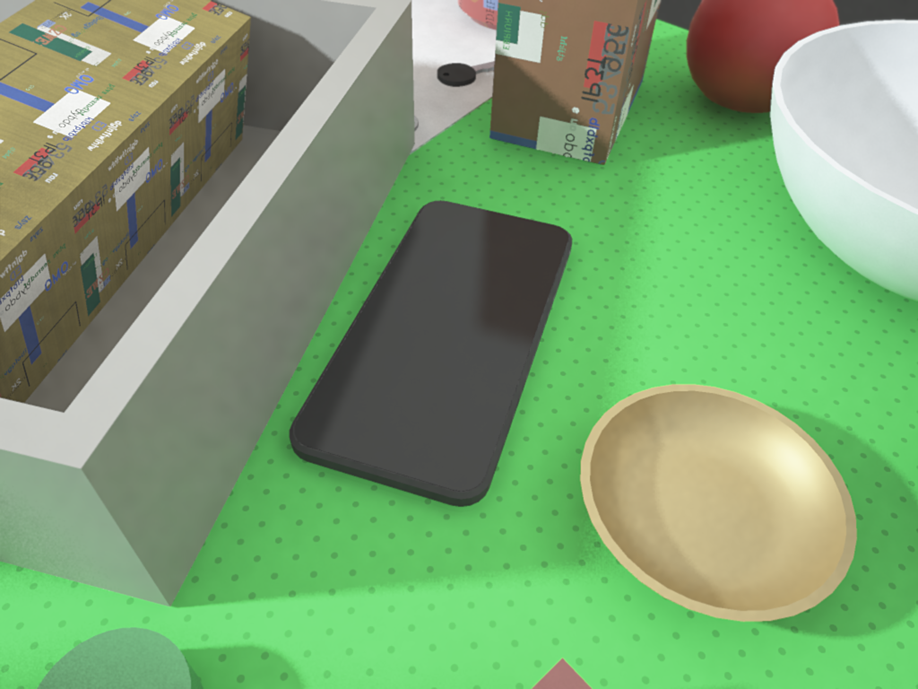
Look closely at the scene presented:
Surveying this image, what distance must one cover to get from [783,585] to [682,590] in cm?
3.1

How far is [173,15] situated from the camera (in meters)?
0.316

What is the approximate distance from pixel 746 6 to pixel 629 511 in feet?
0.911

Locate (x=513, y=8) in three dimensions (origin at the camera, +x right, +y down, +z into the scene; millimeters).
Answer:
(25, -156, 341)

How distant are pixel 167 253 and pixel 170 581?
0.519 feet

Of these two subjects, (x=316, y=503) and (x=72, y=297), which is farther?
(x=72, y=297)

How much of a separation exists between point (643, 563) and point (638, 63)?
0.916ft

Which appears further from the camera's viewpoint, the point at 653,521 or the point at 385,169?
the point at 385,169

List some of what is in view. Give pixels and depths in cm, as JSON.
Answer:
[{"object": "phone", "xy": [437, 355], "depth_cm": 27.9}, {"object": "key", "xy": [461, 73], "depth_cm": 43.6}]

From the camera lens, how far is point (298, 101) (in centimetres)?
37.3

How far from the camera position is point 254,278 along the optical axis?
0.755 feet

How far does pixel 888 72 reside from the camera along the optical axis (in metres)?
0.365

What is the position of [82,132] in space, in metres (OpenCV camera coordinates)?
(-0.133, -0.075, 0.258)

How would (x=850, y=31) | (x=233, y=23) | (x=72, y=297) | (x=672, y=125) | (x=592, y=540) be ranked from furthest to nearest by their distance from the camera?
(x=672, y=125) > (x=850, y=31) > (x=233, y=23) > (x=72, y=297) > (x=592, y=540)

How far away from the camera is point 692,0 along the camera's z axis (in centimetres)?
204.9

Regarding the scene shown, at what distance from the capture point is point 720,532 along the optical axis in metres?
0.236

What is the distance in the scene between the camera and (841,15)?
6.582 ft

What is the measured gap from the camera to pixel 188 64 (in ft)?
0.979
